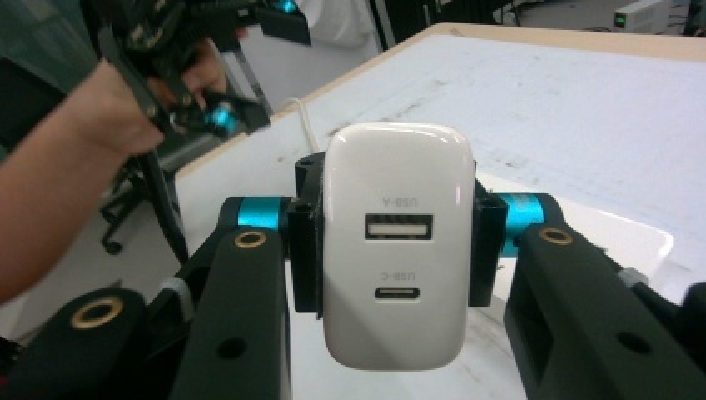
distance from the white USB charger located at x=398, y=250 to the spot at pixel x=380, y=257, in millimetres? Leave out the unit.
4
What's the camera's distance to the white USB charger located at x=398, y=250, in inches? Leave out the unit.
3.0
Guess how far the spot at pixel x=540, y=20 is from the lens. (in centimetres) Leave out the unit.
164.4
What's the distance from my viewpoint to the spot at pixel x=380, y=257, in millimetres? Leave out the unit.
76
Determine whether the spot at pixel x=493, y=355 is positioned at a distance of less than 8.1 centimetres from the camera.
no
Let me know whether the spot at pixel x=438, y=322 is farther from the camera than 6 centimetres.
yes
